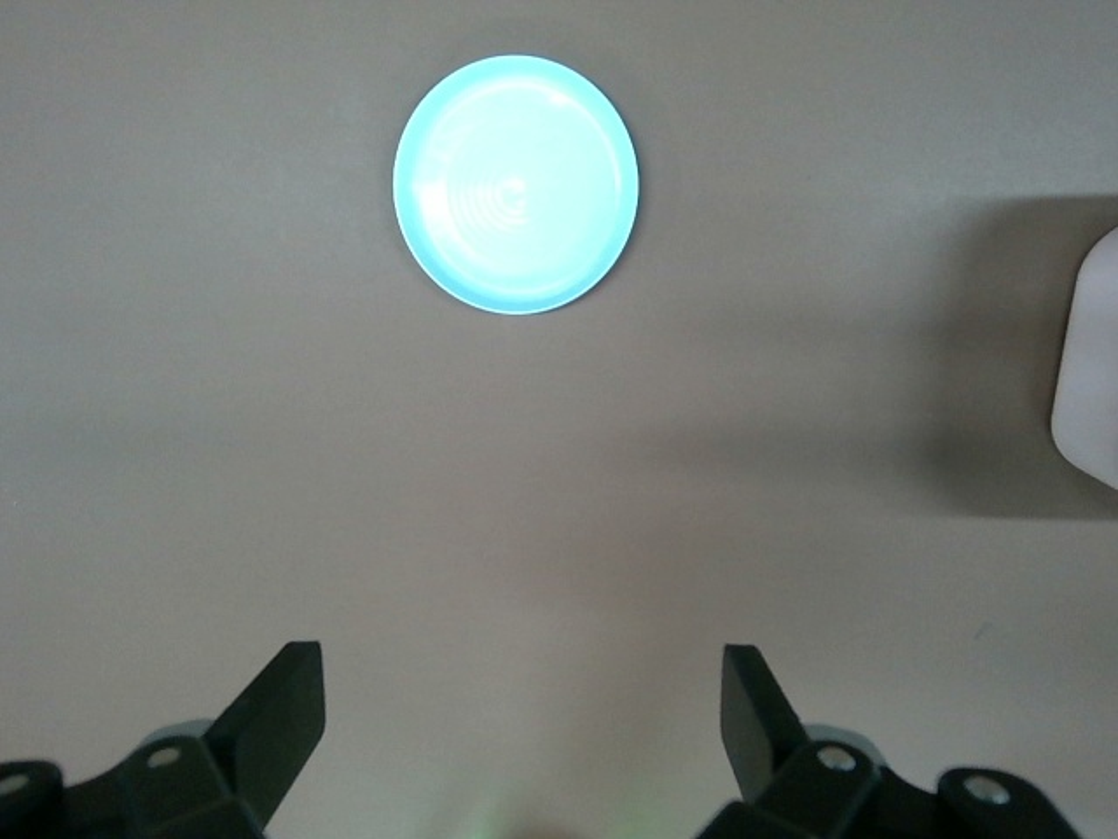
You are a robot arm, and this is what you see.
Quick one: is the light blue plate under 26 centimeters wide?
Yep.
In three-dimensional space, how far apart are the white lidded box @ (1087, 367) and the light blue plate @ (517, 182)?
44.2 centimeters.
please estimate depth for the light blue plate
52.0 centimeters.
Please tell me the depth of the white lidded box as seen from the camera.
48.8 centimeters.
